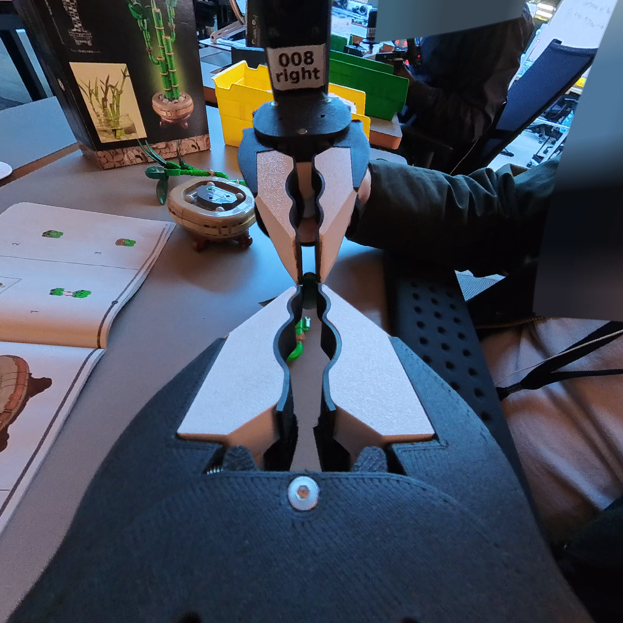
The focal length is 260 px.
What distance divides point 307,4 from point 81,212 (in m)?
0.34

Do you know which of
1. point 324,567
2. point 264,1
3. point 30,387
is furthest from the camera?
point 30,387

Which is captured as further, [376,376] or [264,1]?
[264,1]

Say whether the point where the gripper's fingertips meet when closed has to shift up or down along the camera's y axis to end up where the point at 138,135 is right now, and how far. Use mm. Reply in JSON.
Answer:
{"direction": "up", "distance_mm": 253}

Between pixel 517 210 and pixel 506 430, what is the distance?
0.813 ft

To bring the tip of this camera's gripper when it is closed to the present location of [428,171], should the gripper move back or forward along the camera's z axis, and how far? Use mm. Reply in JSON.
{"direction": "forward", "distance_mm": 164}

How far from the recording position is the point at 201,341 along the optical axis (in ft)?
0.80

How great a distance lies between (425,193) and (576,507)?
0.34 m

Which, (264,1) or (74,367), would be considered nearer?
(264,1)

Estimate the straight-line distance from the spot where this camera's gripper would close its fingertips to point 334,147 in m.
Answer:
0.11

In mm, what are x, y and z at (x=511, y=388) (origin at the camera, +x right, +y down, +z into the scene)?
(223, 87, 292)

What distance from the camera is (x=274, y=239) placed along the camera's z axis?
15.7 cm

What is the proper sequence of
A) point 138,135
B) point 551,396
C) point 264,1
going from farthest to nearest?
point 138,135 > point 551,396 > point 264,1

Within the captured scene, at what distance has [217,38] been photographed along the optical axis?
106.9cm

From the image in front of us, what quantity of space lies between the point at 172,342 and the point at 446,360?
25.7cm

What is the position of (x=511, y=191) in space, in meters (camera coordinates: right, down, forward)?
(0.234, -0.140, 0.306)

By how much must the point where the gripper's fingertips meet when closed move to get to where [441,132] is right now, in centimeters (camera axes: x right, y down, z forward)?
(45.5, -61.2, 76.1)

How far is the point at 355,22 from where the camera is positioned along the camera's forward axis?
1744mm

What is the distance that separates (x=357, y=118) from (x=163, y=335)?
0.48 m

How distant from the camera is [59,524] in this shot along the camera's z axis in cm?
15.2

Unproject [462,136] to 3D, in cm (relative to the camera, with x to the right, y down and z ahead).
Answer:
(52.5, -61.1, 91.1)

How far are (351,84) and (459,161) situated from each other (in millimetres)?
548

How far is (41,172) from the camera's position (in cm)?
36.2

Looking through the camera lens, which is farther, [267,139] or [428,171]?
[428,171]

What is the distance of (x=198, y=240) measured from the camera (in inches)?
12.14

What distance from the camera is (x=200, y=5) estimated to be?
341.6 cm

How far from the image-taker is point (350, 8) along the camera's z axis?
10.300ft
